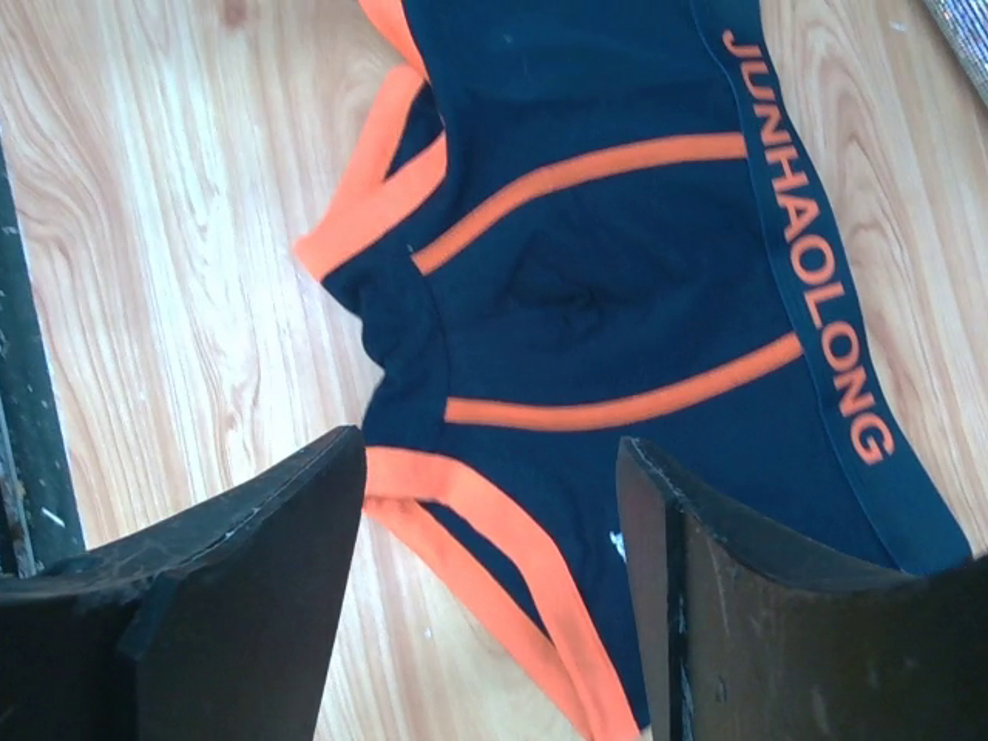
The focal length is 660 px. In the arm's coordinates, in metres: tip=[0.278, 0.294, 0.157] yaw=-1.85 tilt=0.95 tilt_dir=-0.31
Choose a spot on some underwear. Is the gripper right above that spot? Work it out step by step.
Underwear: pixel (573, 246)
Where the gripper would land: (492, 433)
Gap right in the picture ~ 0.034 m
Gap up in the picture ~ 0.078 m
Picture right, in the arm's axes = (cos(yaw), sin(yaw)) = (cos(-1.85), sin(-1.85)) = (-0.276, -0.961)
Picture up, in the arm's axes = (-sin(yaw), cos(yaw)) = (0.961, -0.276)
Move = gap right * picture right + gap up * picture up = 0.034 * (-0.276, -0.961) + 0.078 * (0.961, -0.276) = (0.066, -0.054) m
New position = tip + move = (0.278, 0.294) + (0.066, -0.054) = (0.344, 0.240) m
Distance to move = sqrt(0.066**2 + (-0.054)**2) = 0.085 m
Lined up (within 0.02 m)? 0.085 >= 0.02, so no
